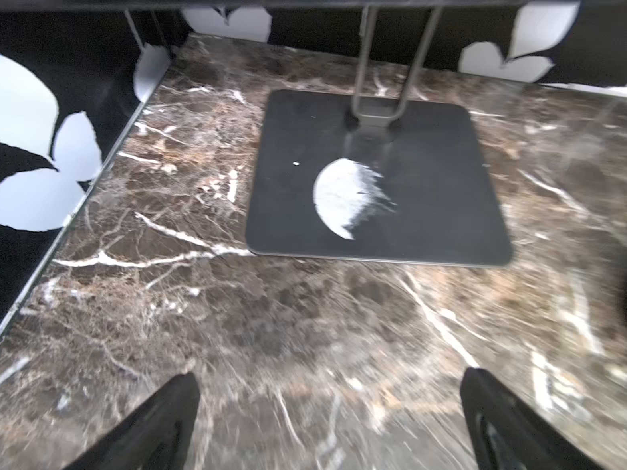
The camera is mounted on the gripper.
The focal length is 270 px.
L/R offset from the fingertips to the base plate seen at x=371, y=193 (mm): right by 49
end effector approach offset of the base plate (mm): 198
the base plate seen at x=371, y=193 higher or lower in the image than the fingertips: higher
